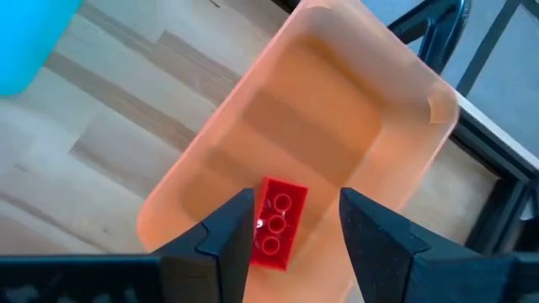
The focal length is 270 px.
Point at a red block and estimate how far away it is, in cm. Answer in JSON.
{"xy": [276, 220], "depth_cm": 20.1}
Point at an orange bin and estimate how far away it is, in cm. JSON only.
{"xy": [338, 109], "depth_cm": 23.4}
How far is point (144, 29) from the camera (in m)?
0.203
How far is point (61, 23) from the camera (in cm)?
18.2
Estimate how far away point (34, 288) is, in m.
0.036
